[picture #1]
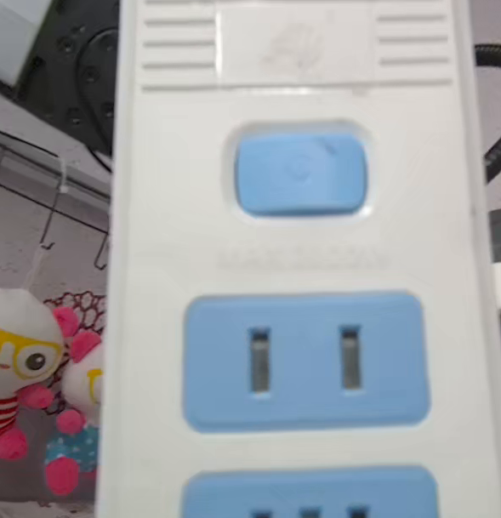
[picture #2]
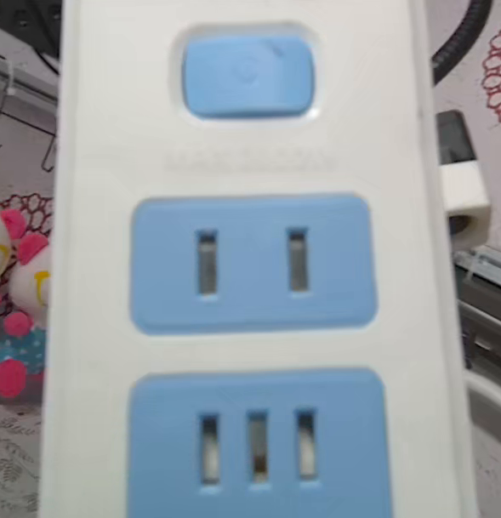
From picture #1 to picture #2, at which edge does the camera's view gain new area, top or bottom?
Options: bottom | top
bottom
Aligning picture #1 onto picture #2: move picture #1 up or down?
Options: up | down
up
